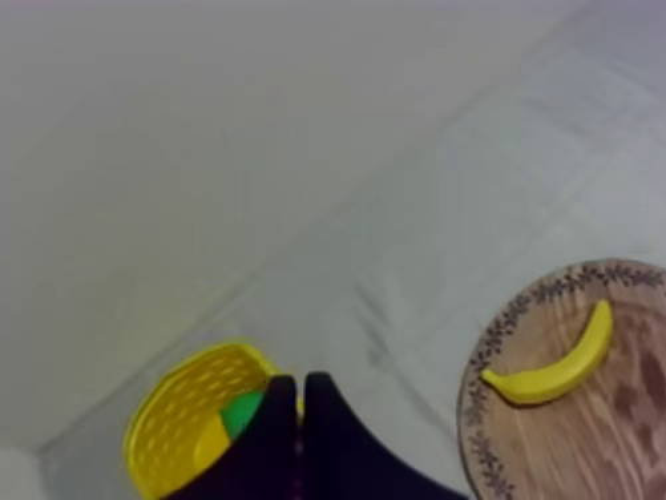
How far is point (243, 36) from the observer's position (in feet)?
1.61

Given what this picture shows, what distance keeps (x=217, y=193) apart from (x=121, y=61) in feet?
0.64

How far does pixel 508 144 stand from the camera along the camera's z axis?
26.47 inches

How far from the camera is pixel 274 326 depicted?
2.144ft

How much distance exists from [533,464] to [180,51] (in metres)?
0.54

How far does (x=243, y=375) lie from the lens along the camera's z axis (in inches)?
21.95

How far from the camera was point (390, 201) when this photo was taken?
27.23 inches

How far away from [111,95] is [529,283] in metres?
0.49

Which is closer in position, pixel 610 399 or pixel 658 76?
pixel 610 399

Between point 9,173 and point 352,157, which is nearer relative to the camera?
point 9,173

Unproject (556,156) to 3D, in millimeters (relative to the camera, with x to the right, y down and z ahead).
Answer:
(301, -125, 636)

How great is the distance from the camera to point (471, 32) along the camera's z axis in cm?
63.0

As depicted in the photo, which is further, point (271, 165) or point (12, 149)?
point (271, 165)

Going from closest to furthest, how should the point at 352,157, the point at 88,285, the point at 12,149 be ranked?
the point at 12,149, the point at 88,285, the point at 352,157

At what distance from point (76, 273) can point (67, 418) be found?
0.885ft

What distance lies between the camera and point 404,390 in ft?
1.81

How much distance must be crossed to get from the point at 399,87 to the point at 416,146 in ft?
0.33

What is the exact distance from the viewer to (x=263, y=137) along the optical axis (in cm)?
56.9

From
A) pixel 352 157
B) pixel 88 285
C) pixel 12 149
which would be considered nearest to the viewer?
pixel 12 149

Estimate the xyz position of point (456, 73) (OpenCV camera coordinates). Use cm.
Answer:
(17.2, -24.0, 66.4)

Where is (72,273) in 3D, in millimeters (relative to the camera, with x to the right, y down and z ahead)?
(-297, 26, 535)

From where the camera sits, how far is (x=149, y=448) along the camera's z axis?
0.49 meters

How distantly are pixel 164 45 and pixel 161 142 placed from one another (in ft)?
0.34
